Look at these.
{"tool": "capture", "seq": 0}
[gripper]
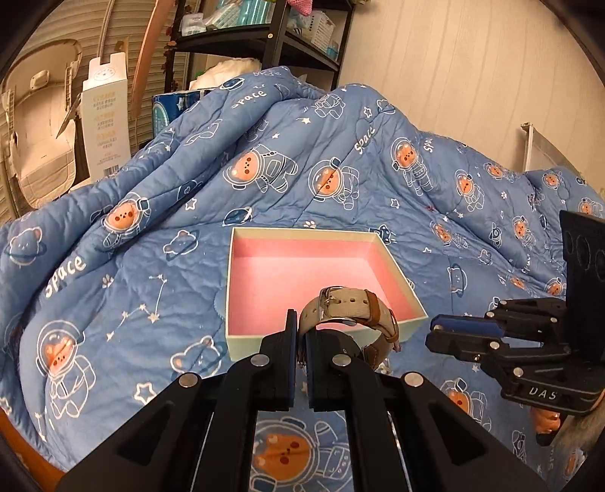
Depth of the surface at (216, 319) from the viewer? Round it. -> The surface at (216, 319) lies at roughly 23 cm from the camera.
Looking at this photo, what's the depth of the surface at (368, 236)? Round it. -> Seen from the camera, the surface at (368, 236) lies at a depth of 32 cm.
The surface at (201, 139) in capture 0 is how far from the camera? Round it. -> Measured from the camera, the surface at (201, 139) in capture 0 is 30 cm away.
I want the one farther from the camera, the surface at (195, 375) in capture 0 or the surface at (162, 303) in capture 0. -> Between the surface at (195, 375) in capture 0 and the surface at (162, 303) in capture 0, the one lying at greater depth is the surface at (162, 303) in capture 0.
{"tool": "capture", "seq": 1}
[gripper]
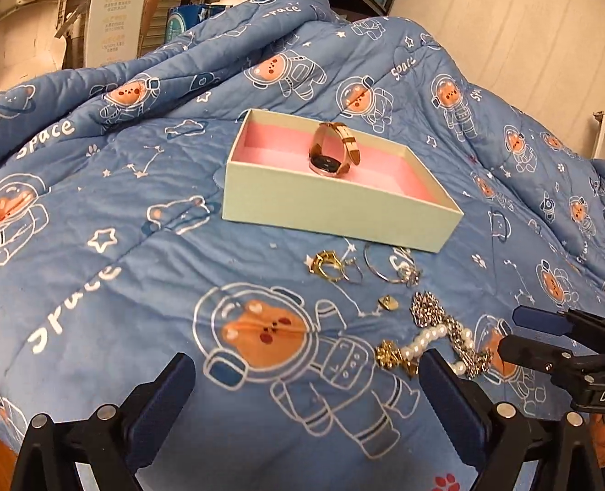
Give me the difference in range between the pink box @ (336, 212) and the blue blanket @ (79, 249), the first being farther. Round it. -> The pink box @ (336, 212) is farther from the camera than the blue blanket @ (79, 249) by 7 cm.
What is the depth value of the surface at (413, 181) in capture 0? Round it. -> The surface at (413, 181) in capture 0 sits 45 cm from the camera.
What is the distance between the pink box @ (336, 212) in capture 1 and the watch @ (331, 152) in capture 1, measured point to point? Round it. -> The Euclidean distance from the pink box @ (336, 212) in capture 1 to the watch @ (331, 152) in capture 1 measures 15 cm.
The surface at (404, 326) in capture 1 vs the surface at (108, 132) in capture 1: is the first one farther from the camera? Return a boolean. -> false
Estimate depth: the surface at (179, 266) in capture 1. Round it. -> From the look of it, the surface at (179, 266) in capture 1 is 16 cm from the camera.
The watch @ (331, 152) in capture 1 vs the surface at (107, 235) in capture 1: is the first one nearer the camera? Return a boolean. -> false
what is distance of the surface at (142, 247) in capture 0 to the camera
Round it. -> The surface at (142, 247) in capture 0 has a depth from the camera of 26 cm.
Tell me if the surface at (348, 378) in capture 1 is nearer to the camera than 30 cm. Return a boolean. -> true
